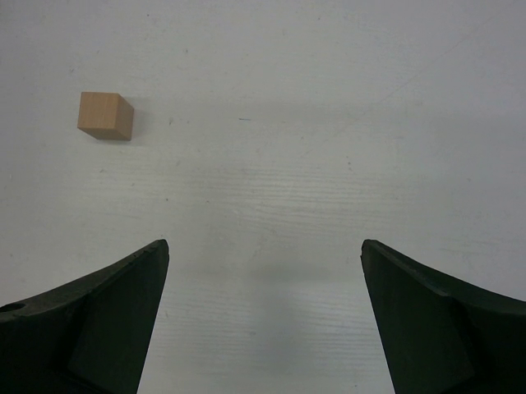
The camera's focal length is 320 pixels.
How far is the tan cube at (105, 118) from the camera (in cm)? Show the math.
True span: about 3.6 cm
Opposite edges: (103, 138), (108, 92)
Apparent span = sqrt((108 - 103)^2 + (138 - 92)^2) = 46 px
Depth = focal length * true span / apparent span = 320 * 3.6 / 46 = 25.0 cm
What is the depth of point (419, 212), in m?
0.257
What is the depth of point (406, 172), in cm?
26.2
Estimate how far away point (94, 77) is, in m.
0.276
